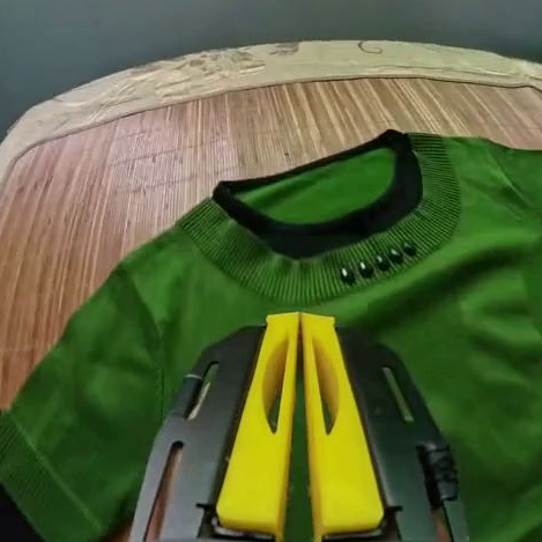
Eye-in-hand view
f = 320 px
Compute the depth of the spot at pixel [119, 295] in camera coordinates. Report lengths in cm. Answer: 29.9
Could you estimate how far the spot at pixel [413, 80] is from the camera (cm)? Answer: 46.5
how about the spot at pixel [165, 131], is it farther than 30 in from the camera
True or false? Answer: False
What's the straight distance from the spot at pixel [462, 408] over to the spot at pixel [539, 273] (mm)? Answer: 175
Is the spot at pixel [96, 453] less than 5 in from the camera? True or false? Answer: False
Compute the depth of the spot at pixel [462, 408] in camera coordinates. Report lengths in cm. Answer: 21.3
